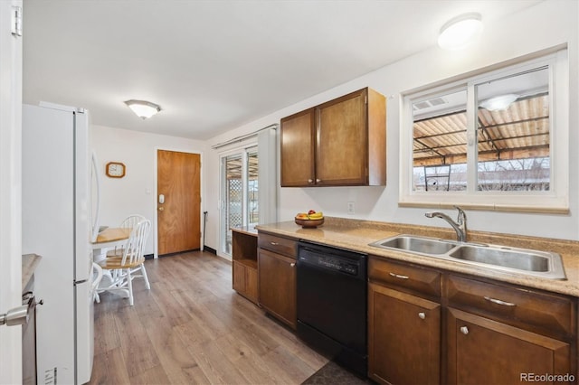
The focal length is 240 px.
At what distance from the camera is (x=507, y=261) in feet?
4.79

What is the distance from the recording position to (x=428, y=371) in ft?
4.20

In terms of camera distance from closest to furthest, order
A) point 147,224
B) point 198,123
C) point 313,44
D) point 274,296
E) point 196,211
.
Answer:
point 313,44, point 274,296, point 147,224, point 198,123, point 196,211

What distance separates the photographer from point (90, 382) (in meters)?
1.58

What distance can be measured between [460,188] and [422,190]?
0.27 metres

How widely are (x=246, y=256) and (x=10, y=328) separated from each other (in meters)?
2.38

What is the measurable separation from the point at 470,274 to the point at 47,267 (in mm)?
2274

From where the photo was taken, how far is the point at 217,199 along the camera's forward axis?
469cm

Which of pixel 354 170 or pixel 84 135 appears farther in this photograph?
pixel 354 170

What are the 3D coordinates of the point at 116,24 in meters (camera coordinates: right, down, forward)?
(-1.15, -1.11, 1.60)

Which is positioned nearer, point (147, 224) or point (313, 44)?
point (313, 44)

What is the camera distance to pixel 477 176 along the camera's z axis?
175 centimetres

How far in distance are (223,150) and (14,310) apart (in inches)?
163

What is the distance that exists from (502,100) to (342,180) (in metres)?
1.21

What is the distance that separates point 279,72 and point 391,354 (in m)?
2.36

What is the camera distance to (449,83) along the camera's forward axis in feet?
6.12

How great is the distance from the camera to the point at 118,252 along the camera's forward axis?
11.1 ft

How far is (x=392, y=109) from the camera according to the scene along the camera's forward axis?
2117 millimetres

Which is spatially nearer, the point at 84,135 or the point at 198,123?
the point at 84,135

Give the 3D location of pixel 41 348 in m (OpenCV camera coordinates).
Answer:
(-1.43, 0.90, 1.39)

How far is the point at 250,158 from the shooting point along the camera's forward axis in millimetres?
4004

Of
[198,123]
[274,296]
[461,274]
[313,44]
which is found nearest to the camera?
[461,274]

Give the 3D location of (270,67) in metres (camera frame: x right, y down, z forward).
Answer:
(-0.18, -1.13, 2.18)
